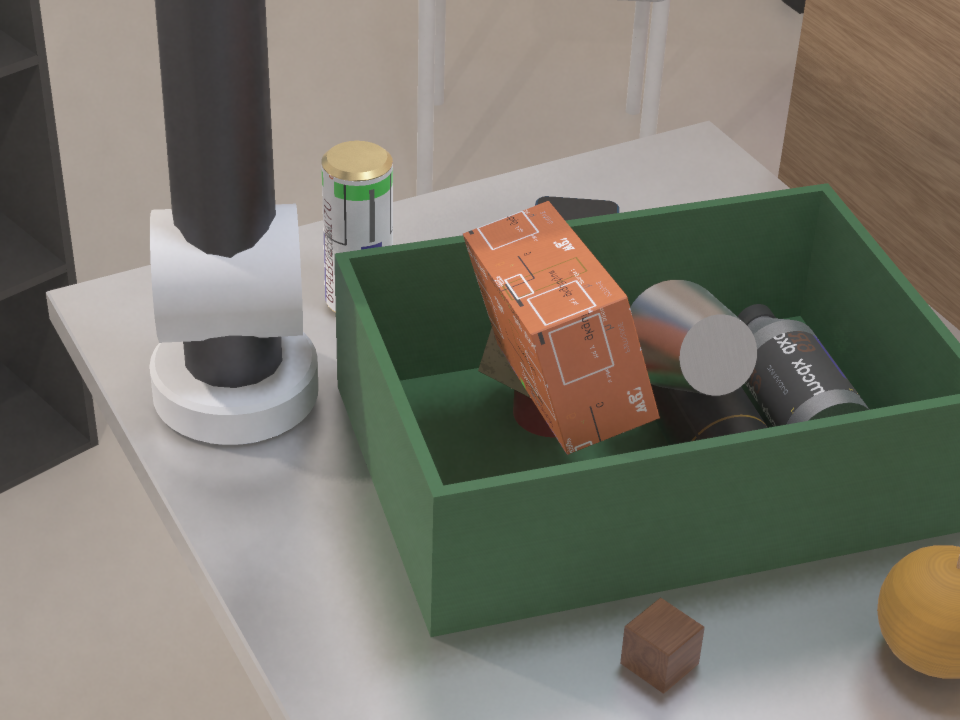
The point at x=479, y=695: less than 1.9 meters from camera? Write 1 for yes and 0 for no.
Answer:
1
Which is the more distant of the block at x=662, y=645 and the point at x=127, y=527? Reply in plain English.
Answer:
The farther one is the point at x=127, y=527.
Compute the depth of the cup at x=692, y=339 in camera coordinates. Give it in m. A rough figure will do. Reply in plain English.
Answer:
About 1.14 meters from the camera.
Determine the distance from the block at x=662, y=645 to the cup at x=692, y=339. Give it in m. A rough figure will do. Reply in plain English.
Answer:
Roughly 0.20 meters in a straight line.
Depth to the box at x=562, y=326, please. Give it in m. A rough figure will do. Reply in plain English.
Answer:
Its depth is about 1.06 meters.
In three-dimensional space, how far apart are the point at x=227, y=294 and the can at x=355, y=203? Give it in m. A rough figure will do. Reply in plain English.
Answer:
About 0.16 meters.
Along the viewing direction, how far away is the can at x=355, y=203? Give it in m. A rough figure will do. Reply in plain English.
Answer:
Its depth is about 1.31 meters.
